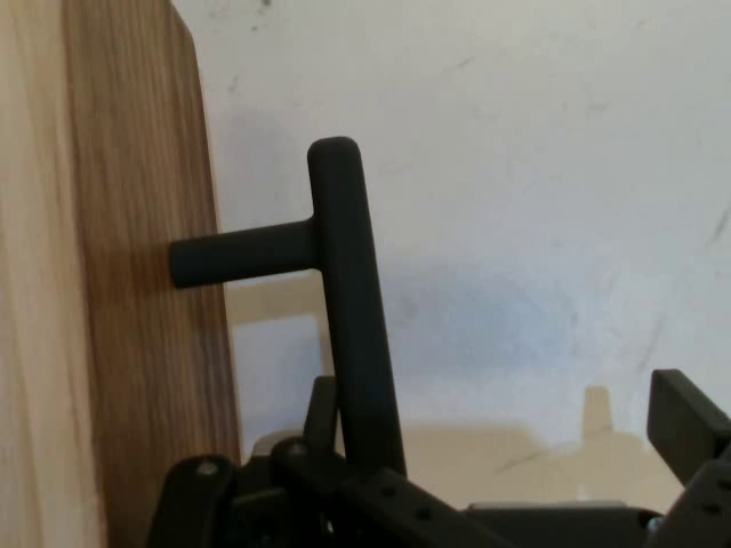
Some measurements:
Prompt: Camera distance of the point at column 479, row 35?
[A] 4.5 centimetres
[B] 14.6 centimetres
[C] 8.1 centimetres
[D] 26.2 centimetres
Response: D

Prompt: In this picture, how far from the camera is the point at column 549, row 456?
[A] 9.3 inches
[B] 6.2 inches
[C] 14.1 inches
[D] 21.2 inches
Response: A

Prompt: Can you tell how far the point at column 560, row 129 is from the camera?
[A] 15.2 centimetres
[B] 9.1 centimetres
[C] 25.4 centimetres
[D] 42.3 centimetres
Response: C

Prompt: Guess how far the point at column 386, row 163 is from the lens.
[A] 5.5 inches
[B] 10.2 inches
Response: B

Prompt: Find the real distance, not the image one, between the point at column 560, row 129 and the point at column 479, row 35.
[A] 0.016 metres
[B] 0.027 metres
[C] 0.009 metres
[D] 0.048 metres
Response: D

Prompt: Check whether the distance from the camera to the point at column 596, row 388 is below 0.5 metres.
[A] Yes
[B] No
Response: A

